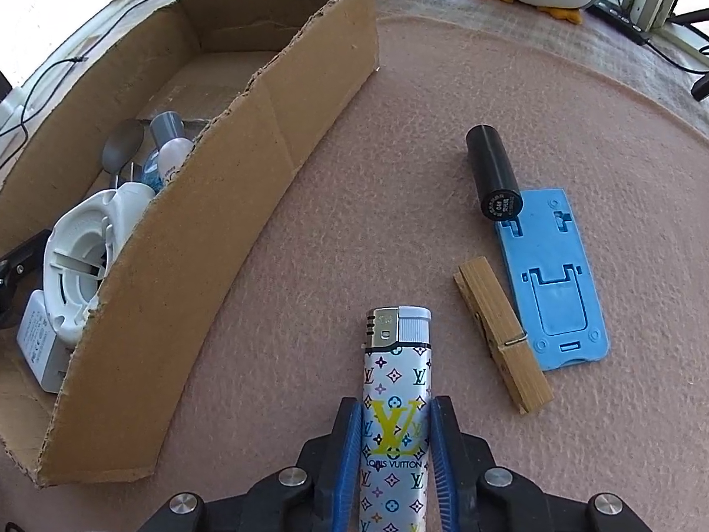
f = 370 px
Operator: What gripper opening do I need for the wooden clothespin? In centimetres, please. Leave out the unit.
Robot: 1.3
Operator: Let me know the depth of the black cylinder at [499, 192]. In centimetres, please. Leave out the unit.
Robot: 12.3
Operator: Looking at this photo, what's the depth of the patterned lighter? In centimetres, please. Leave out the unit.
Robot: 11.9
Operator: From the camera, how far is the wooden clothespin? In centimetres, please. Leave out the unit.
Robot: 12.2
